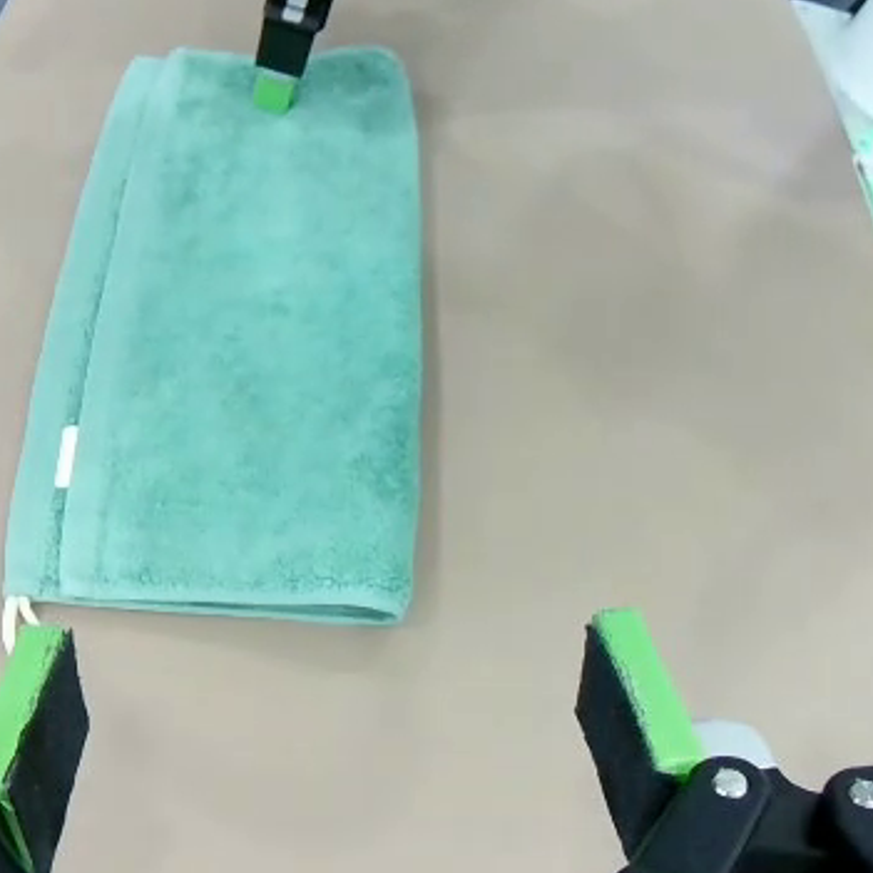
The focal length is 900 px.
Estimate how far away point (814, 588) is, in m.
0.39
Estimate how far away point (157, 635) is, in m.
0.37
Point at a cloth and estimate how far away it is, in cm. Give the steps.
Position in the image: (230, 371)
Endpoints: (51, 316), (418, 339)
Apparent size = sqrt((418 - 51)^2 + (339 - 316)^2) = 368 px
Actual size ≈ 18.5 cm
Depth = focal length * actual size / apparent size = 900 * 18.5 / 368 = 45.2 cm
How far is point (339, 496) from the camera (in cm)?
40.5
